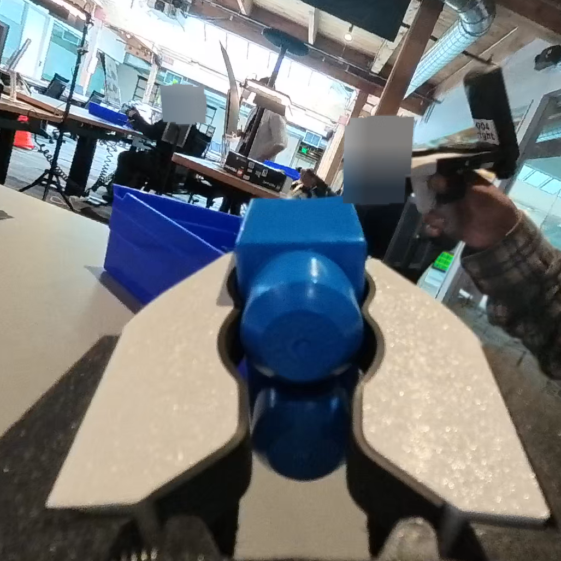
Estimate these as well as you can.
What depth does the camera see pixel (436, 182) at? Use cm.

~47.0 centimetres.

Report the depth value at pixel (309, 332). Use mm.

~95 millimetres.

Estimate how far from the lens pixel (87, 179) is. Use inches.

~184.7 inches.

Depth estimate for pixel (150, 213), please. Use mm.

~489 millimetres.

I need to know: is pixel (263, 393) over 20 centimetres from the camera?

No.

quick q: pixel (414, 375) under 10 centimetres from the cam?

Yes.

